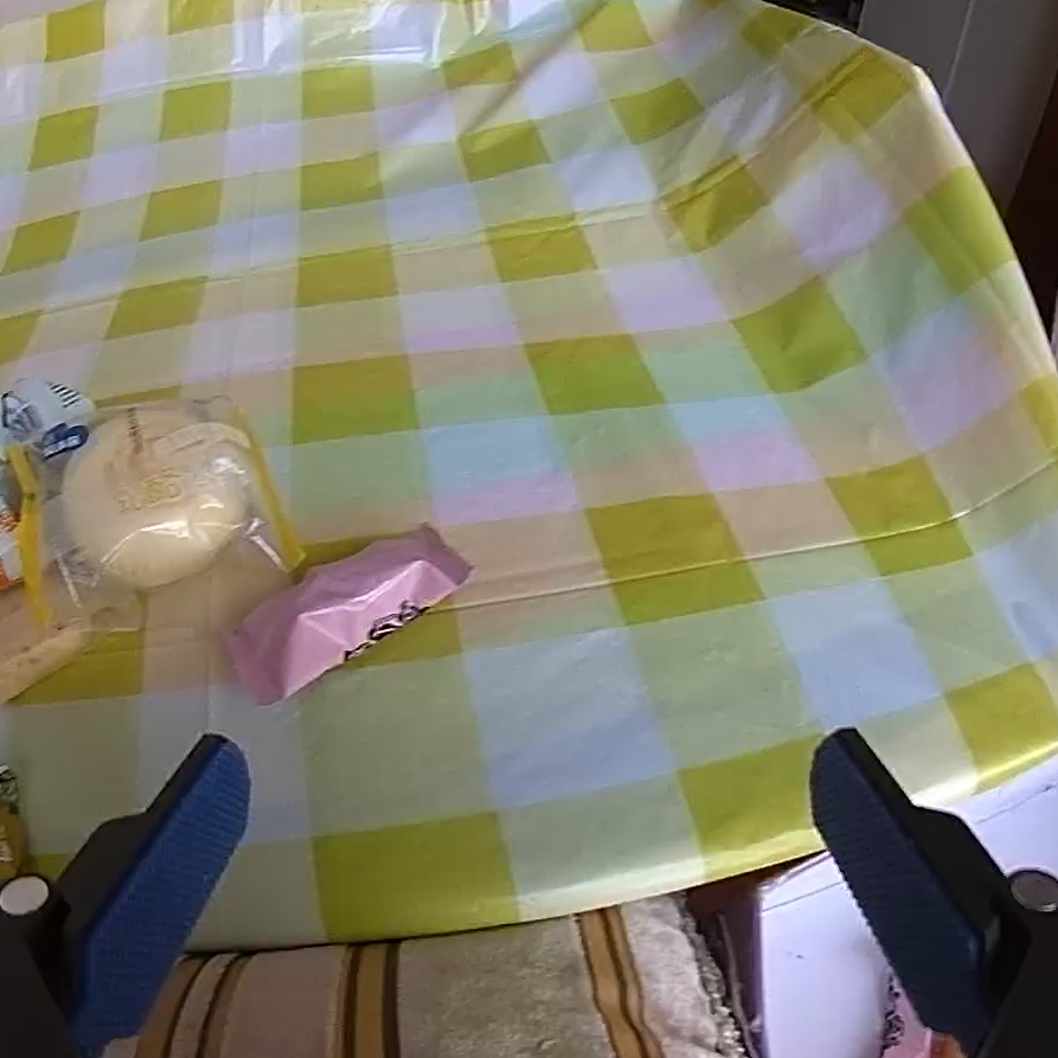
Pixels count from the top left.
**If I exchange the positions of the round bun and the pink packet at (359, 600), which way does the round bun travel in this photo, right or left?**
Right.

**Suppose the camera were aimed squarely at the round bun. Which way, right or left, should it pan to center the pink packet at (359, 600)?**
Right.

